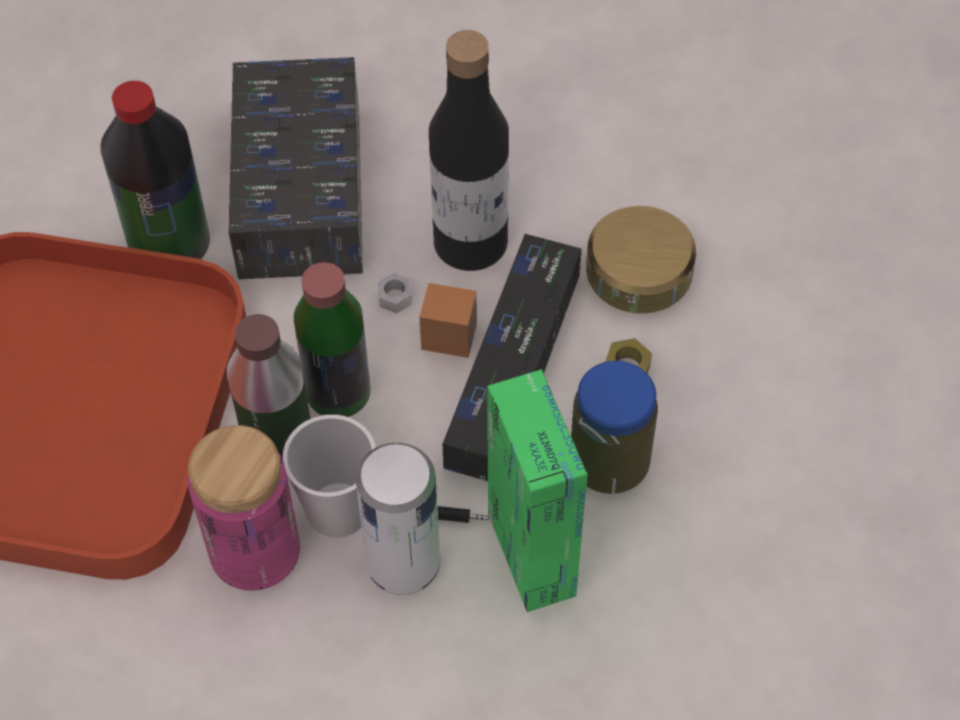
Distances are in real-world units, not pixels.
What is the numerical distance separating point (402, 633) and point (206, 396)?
247mm

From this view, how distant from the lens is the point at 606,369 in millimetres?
1294

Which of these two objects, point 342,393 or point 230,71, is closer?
point 342,393

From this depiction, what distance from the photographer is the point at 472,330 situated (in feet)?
4.635

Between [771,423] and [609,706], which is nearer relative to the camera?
[609,706]

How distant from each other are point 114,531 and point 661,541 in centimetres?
39.8

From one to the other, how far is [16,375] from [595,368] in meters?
0.451

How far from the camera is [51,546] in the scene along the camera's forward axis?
129.7 centimetres

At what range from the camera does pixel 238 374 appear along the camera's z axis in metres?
1.267

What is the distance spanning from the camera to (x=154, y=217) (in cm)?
139.8

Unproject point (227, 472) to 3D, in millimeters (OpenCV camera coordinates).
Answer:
(-167, 74, 1214)

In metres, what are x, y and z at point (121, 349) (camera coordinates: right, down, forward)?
(-0.277, -0.008, 1.420)

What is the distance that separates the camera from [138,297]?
1.446 m

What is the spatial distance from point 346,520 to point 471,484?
0.342ft

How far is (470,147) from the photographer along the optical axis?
133.7cm

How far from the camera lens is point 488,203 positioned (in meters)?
1.392
